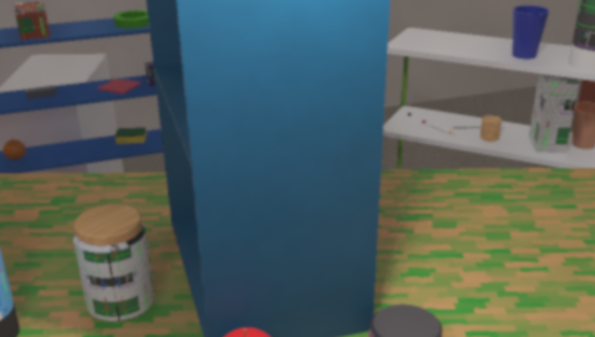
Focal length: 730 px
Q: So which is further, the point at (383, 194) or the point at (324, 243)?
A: the point at (383, 194)
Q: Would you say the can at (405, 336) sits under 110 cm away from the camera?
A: yes
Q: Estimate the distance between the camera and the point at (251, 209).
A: Its depth is about 76.3 cm.
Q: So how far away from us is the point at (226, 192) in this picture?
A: Approximately 74.5 cm.
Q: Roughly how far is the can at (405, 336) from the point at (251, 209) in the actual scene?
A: It's about 23.5 cm.
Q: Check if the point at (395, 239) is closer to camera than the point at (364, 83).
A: no
